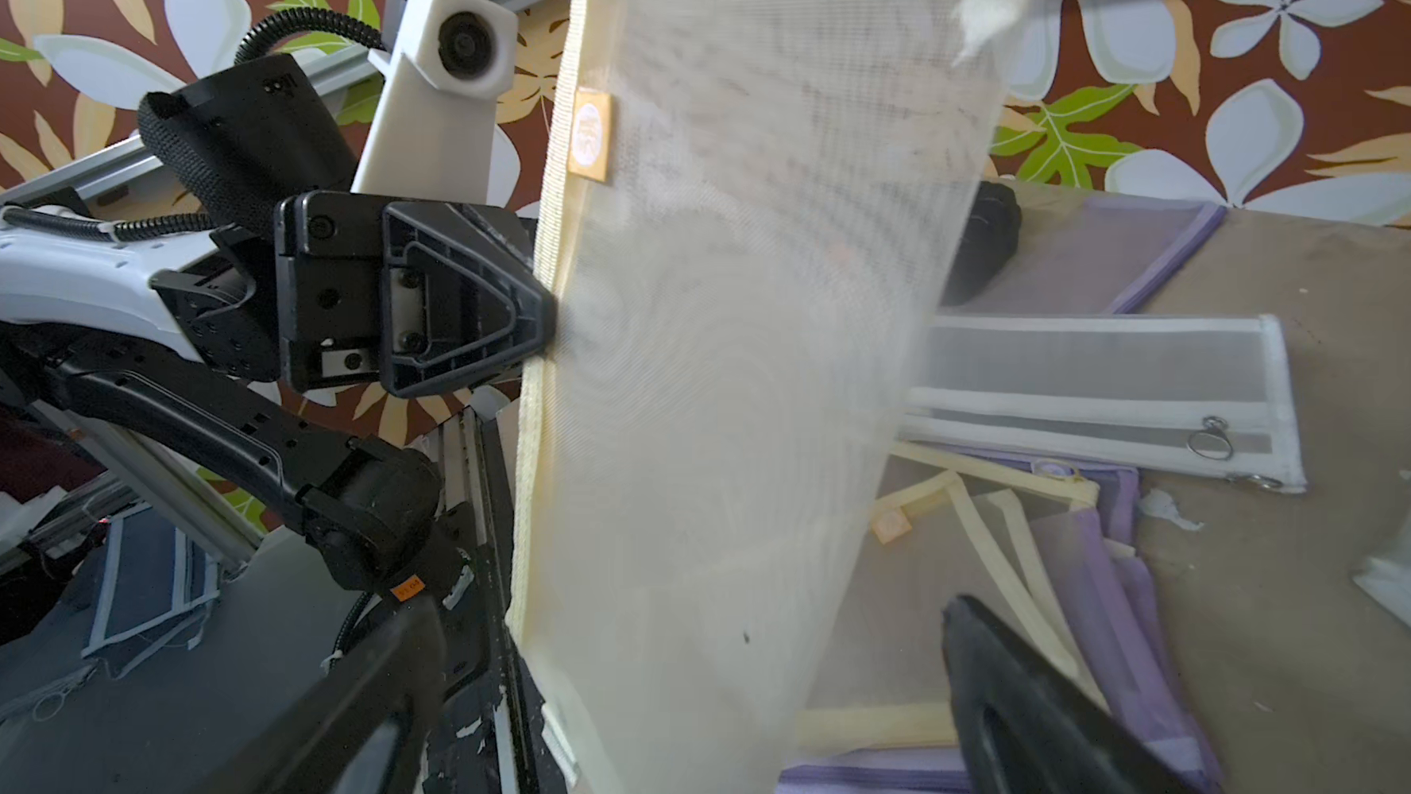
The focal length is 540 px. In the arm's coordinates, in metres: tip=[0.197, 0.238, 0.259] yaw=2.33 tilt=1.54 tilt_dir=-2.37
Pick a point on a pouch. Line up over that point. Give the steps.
Pouch: at (755, 308)
Where the gripper would land: (778, 787)
Offset right in the image: about 0.026 m (measured parallel to the ground, though from here the point appears left of the landing spot)
Offset up in the image: about 0.042 m
Image right, in the arm's axes = (cos(yaw), sin(yaw)) = (cos(2.33), sin(2.33)) = (-0.688, 0.725)
Image up, in the arm's axes = (-sin(yaw), cos(yaw)) = (-0.725, -0.688)
Move = offset right * image right + offset up * image up = 0.026 * (-0.688, 0.725) + 0.042 * (-0.725, -0.688) = (-0.048, -0.010) m
Goal = tip + move = (0.197, 0.238) + (-0.048, -0.010) = (0.149, 0.228) m
Length of the move = sqrt((-0.048)^2 + (-0.010)^2) = 0.049 m
Lined up before the move (within 0.02 m)? 0.049 >= 0.02, so no
